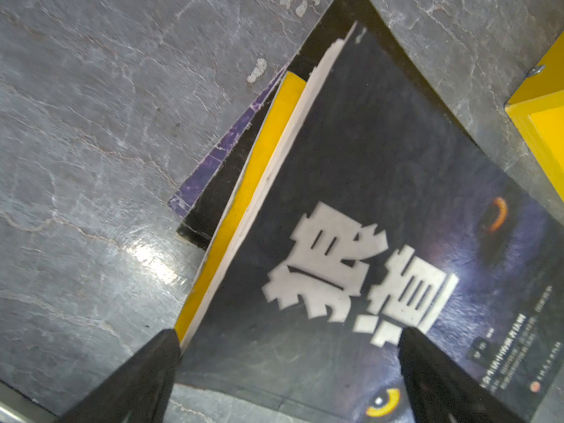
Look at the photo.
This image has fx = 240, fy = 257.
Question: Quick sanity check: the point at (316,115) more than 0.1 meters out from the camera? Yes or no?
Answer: no

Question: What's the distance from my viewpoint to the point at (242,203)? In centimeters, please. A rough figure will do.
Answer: 11 centimeters

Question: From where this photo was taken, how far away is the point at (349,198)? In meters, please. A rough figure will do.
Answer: 0.10 meters

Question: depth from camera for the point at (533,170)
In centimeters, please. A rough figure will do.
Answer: 20 centimeters

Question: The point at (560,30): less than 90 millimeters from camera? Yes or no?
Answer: no

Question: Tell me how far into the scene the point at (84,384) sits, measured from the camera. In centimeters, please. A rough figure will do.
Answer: 15 centimeters

